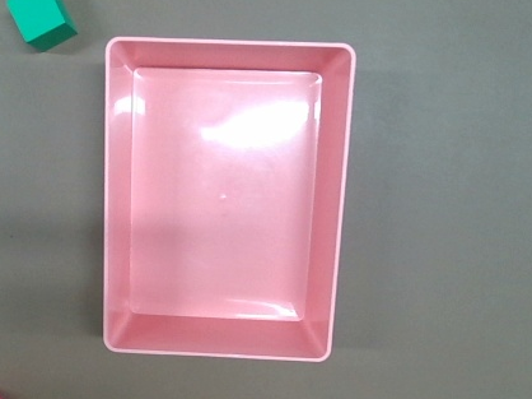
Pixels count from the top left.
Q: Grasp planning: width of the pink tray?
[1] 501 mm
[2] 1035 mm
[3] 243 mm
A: [3] 243 mm
